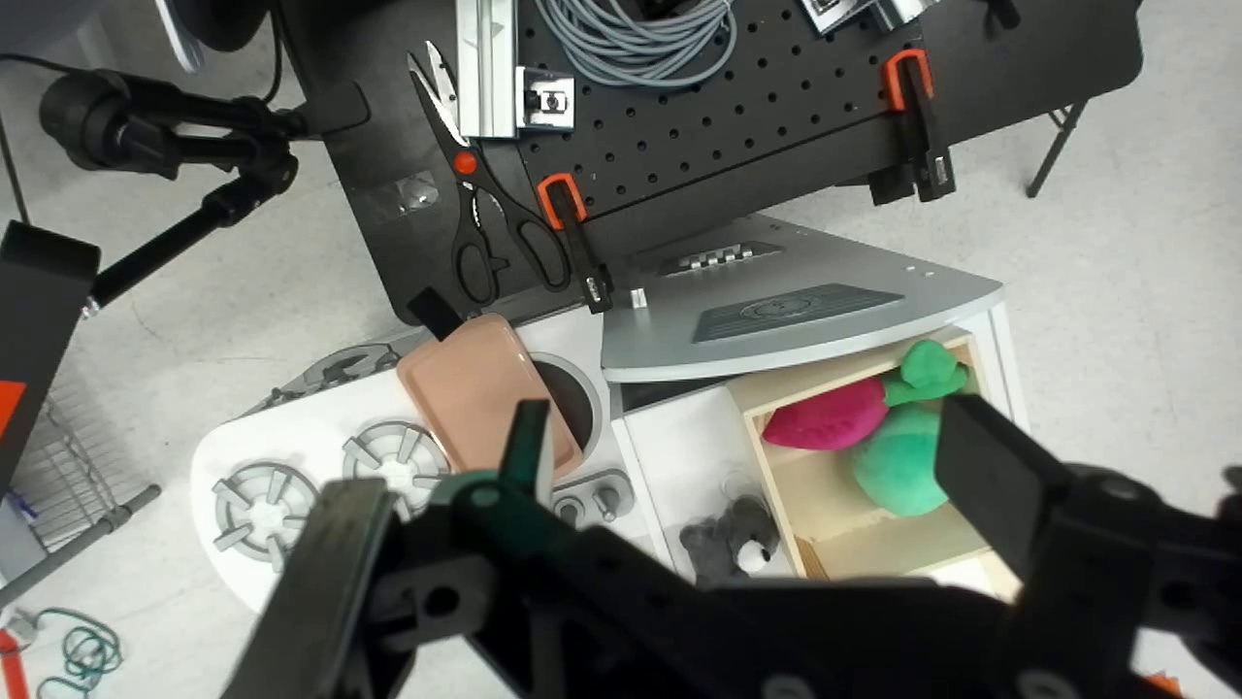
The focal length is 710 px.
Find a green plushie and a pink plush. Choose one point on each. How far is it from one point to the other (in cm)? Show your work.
Green plushie: at (895, 454), depth ≈ 41.3 cm
Pink plush: at (826, 423), depth ≈ 40.9 cm
Gap across the image ≈ 4.5 cm
Depth gap = 41.3 - 40.9 = 0.4 cm
Total distance = sqrt(gap across the image^2 + depth gap^2) = sqrt(4.5^2 + 0.4^2) = 4.5 cm
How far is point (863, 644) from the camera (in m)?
0.085
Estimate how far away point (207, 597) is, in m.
1.490
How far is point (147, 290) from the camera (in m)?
1.327
